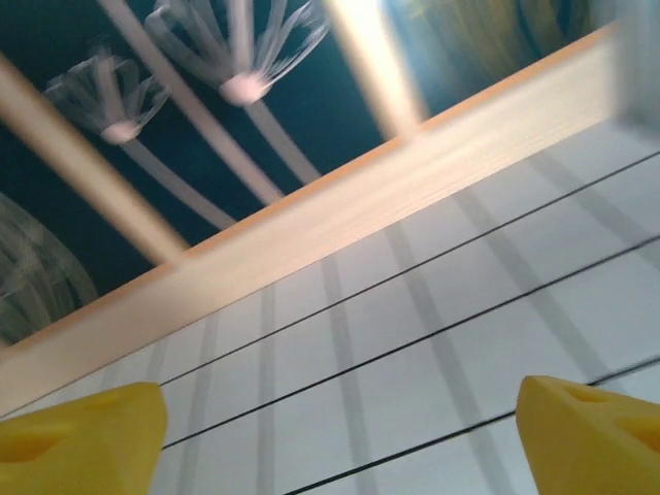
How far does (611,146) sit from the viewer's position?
0.460 m

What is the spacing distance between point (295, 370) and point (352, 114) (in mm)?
297

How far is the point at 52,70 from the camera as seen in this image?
0.408 metres

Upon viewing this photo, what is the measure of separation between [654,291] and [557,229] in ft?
0.358

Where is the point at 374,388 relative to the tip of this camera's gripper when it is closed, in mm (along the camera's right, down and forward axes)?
(41, 97, 299)

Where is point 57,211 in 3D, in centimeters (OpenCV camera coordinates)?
(-33.8, -4.9, 50.0)

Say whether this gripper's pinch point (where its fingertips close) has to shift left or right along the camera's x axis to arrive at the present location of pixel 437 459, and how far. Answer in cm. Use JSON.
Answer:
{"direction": "right", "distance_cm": 8.3}

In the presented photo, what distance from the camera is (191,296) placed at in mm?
600

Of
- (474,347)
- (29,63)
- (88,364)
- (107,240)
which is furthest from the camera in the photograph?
(88,364)

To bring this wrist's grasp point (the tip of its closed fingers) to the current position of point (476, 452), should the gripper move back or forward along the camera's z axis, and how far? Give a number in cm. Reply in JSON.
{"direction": "forward", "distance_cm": 21.5}

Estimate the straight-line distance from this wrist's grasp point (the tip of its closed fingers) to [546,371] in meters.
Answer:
0.295

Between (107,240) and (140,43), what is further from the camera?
(107,240)

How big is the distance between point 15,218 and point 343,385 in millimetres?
449

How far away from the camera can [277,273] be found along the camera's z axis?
59.0cm

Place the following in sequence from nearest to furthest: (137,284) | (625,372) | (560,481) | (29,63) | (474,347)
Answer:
(560,481)
(625,372)
(474,347)
(29,63)
(137,284)

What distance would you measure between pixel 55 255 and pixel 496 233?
0.558 m

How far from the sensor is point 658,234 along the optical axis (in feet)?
1.179

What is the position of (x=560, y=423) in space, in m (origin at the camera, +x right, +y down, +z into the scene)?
(0.044, 0.033, 0.077)

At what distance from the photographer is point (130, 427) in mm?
80

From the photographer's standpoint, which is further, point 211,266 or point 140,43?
point 211,266

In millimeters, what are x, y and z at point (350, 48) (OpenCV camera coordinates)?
(21, -212, 423)

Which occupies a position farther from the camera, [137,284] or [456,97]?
[137,284]

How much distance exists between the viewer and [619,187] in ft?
1.365

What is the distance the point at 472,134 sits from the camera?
493 millimetres

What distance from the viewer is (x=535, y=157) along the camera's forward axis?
50.9cm

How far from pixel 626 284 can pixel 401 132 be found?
0.276m

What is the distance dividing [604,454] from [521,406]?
27 millimetres
